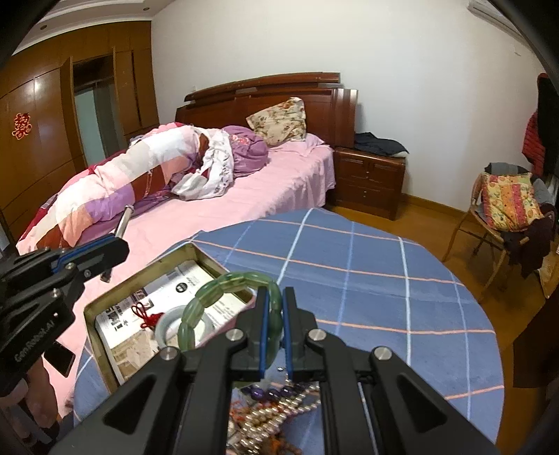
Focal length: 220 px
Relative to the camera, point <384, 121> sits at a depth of 1.39 m.
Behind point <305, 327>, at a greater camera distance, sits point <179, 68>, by 1.77 m.
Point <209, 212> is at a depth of 0.77 m.
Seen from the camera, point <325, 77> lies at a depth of 1.29 m.
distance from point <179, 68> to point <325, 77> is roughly 1.89 m
